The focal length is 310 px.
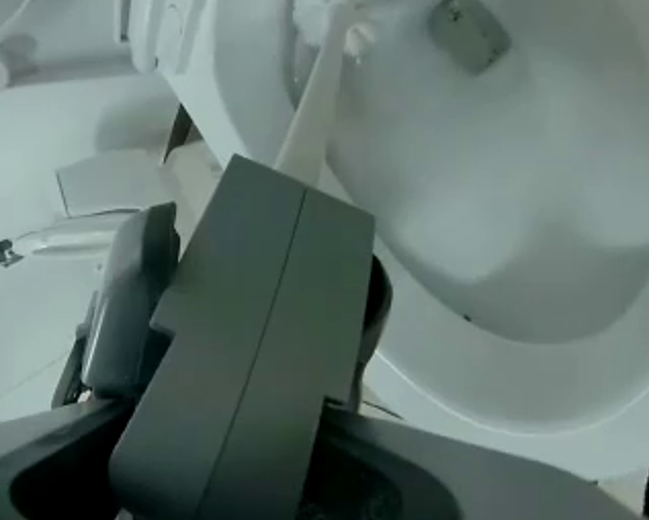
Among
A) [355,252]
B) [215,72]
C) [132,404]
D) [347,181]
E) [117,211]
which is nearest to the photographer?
[132,404]

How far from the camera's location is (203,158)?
43.10 inches

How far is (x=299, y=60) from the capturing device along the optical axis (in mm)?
326

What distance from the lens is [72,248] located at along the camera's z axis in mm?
959

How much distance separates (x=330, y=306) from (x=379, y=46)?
1.247 ft

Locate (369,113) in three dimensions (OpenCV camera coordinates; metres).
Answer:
(0.058, -0.167, 0.354)

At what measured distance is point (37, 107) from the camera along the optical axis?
0.593 m

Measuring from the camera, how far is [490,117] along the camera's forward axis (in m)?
0.348

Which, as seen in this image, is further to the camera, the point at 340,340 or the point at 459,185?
the point at 459,185

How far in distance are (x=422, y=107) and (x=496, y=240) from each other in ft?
0.563

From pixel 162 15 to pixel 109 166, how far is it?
0.788 metres

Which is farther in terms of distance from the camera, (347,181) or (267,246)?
(347,181)

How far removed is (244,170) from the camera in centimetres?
10.6

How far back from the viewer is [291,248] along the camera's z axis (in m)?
0.106

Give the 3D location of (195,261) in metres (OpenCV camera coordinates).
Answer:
(-0.034, 0.000, 0.078)

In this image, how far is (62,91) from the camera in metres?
0.611

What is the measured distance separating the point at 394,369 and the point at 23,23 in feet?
1.511

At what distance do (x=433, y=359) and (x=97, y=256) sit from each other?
1.292 meters

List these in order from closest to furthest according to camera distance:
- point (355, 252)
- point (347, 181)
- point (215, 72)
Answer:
point (355, 252), point (215, 72), point (347, 181)

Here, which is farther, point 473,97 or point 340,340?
point 473,97

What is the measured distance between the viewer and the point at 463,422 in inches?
8.24

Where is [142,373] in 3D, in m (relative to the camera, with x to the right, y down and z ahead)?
(-0.046, 0.031, 0.070)

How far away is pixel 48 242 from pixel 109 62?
2.599ft
